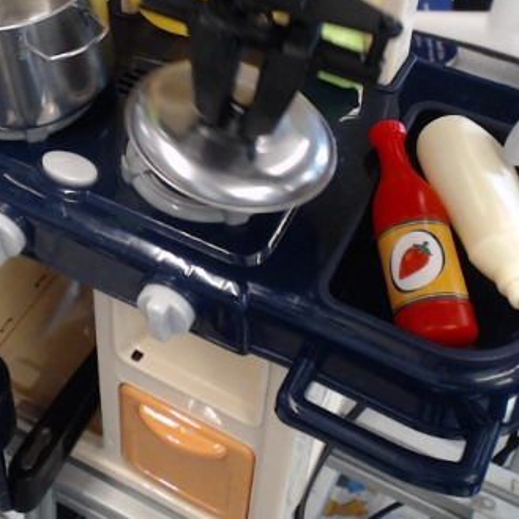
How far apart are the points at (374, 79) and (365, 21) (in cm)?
2.4
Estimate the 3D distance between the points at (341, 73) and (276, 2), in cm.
4.1
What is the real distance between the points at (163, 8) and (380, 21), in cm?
8.6
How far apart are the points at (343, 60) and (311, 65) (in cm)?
1.3
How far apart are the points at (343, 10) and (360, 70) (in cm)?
2.4
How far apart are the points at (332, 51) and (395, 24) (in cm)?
2.7
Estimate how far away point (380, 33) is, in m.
0.355
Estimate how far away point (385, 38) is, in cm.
35.4
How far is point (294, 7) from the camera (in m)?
0.353
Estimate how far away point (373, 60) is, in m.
0.366
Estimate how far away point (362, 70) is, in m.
0.368
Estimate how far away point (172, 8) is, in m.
0.381
